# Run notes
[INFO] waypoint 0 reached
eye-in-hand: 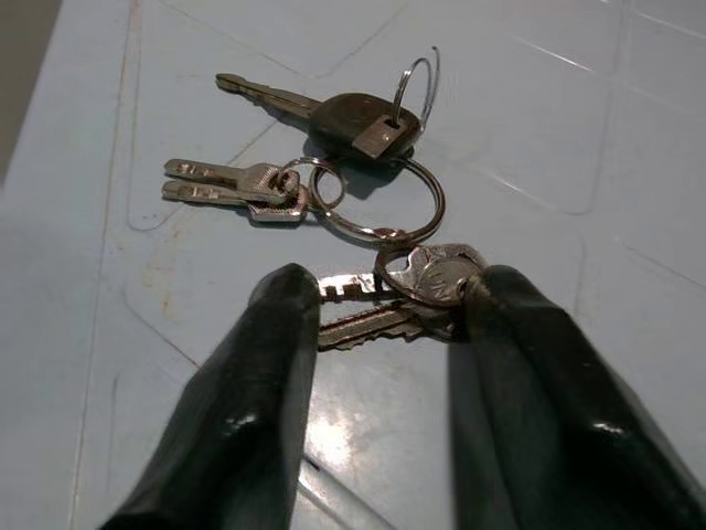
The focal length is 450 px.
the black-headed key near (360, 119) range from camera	0.138 meters
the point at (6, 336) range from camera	0.092 meters
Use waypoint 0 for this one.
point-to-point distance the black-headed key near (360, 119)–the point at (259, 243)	0.053 meters
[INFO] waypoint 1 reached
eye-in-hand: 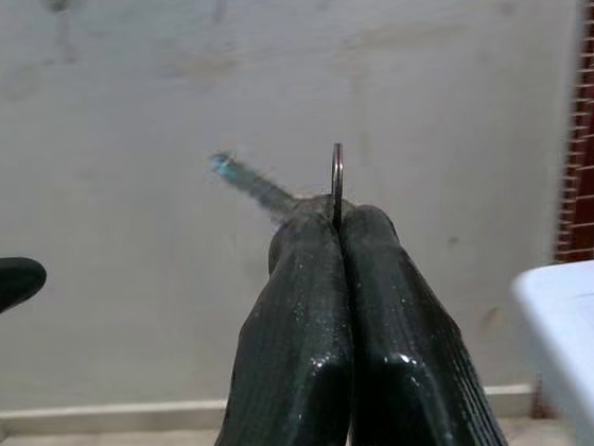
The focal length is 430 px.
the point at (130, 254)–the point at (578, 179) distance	0.759 meters
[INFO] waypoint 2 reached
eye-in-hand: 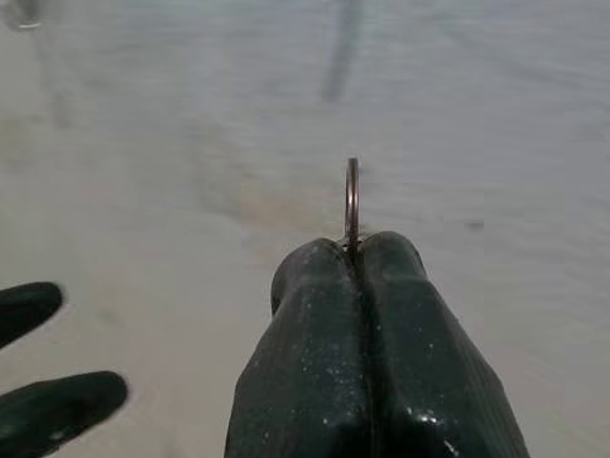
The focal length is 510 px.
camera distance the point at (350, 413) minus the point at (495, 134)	-0.125 meters
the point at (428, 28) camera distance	0.182 meters
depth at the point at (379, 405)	0.060 meters
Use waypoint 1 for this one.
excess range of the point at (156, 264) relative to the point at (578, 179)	0.163 meters
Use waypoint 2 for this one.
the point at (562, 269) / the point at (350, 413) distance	0.156 meters
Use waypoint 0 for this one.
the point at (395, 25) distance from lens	0.205 meters
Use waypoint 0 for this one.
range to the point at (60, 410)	0.085 meters
